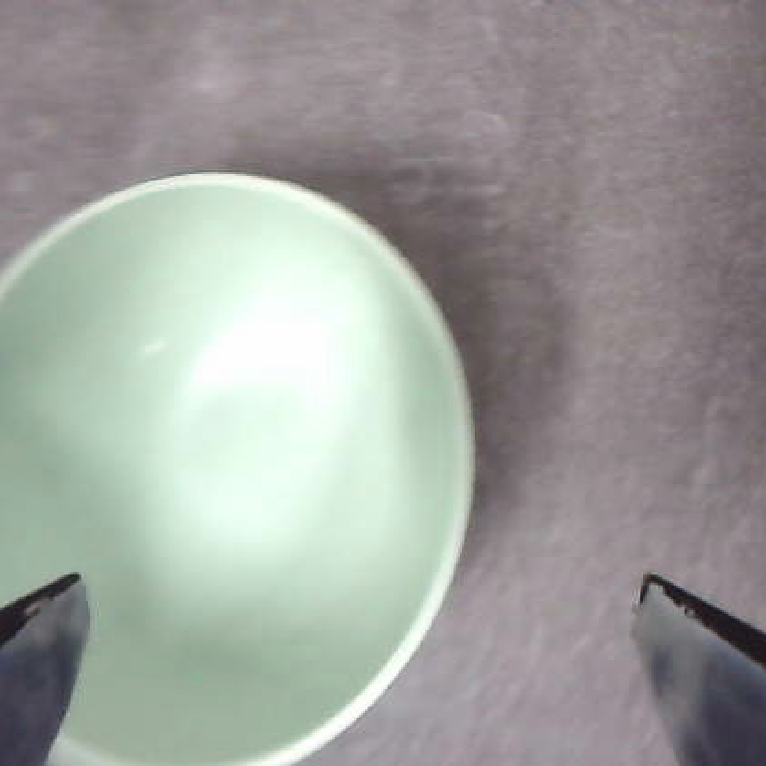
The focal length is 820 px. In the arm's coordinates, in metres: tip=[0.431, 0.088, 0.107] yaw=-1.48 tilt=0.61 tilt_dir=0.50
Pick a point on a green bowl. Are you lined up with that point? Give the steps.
Green bowl: pixel (196, 407)
Going straight down, the gripper lands at: (414, 595)
Gap right in the image ≈ -0.075 m
Gap up in the image ≈ 0.054 m
Image right, in the arm's axes = (cos(yaw), sin(yaw)) = (cos(-1.48), sin(-1.48)) = (0.091, -0.996)
Image up, in the arm's axes = (-sin(yaw), cos(yaw)) = (0.996, 0.091)
Move = gap right · image right + gap up · image up = -0.075 · (0.091, -0.996) + 0.054 · (0.996, 0.091) = (0.047, 0.080) m
Target = tip + move = (0.431, 0.088) + (0.047, 0.080) = (0.478, 0.168) m
Distance to move = √(0.047² + 0.080²) = 0.093 m
Lined up (within 0.02 m)? 0.093 ≥ 0.02, so no
